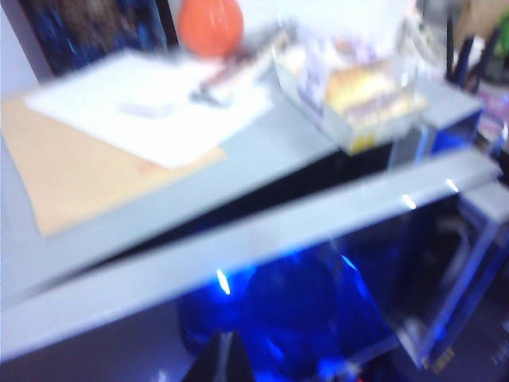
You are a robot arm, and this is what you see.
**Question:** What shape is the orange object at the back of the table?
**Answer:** Round, like a ball

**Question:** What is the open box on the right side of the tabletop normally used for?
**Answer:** Holding small items

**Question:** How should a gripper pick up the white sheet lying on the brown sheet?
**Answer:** Pinch it gently by an edge and lift slowly so it doesn't crease or tear.

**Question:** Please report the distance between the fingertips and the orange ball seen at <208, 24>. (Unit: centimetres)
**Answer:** 37.4 cm

